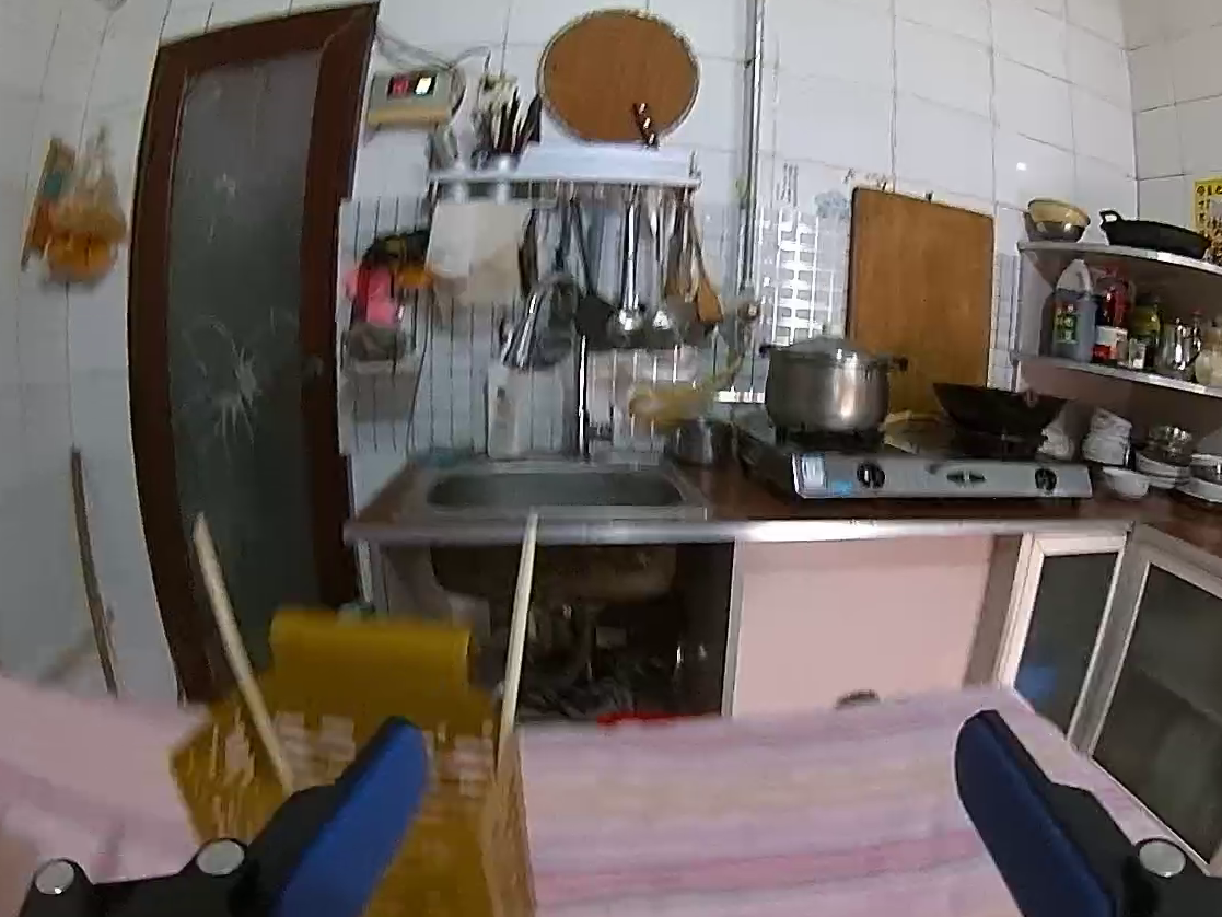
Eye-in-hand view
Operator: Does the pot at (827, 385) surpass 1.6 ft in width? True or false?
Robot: False.
